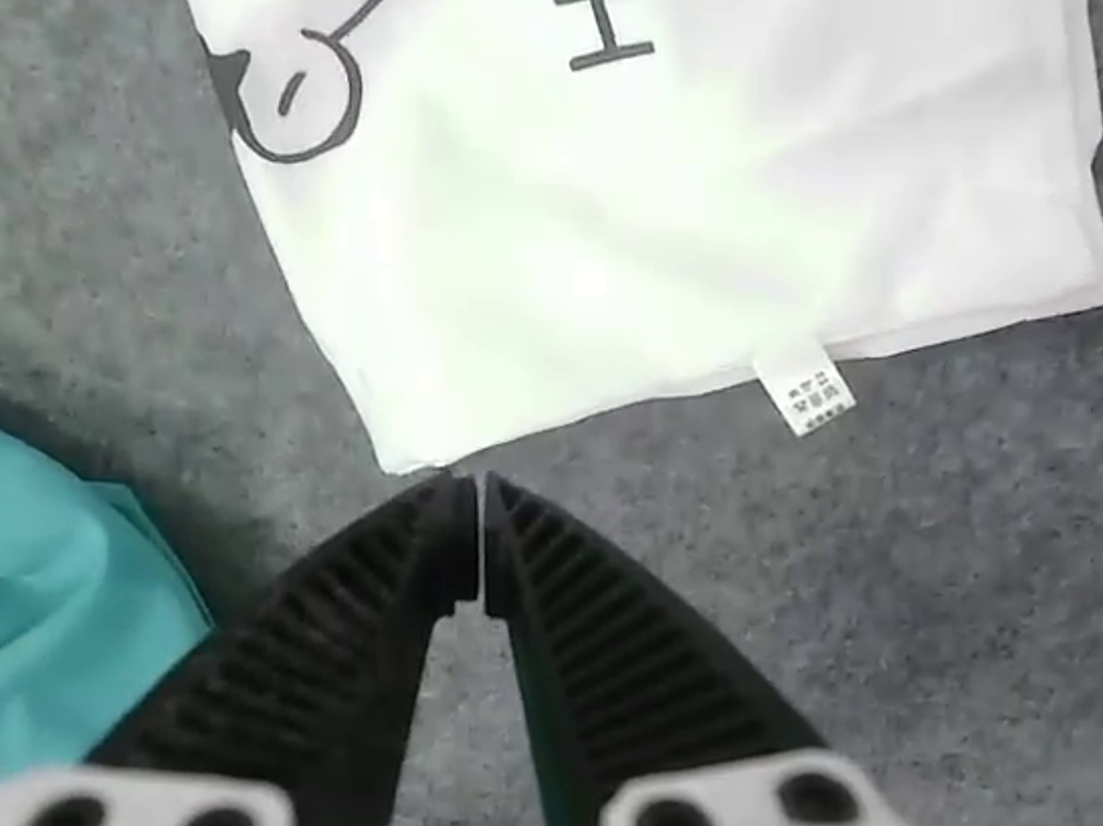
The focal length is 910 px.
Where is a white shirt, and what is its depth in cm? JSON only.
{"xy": [663, 170], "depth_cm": 19.2}
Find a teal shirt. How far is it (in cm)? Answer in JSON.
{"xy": [17, 574], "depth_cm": 20.2}
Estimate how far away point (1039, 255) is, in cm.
17.7
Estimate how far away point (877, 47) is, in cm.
18.0
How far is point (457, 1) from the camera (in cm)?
18.7
